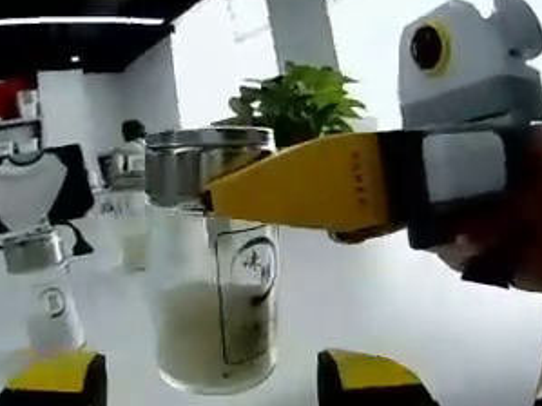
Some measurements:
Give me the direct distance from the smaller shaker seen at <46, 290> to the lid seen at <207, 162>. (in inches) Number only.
7.0
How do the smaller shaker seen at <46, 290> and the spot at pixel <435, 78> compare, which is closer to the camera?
spot at pixel <435, 78>
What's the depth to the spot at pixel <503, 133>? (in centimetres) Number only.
10.9
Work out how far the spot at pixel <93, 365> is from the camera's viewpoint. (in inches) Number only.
3.8
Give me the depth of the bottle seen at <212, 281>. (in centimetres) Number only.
10.8
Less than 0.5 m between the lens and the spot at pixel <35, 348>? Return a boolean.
True
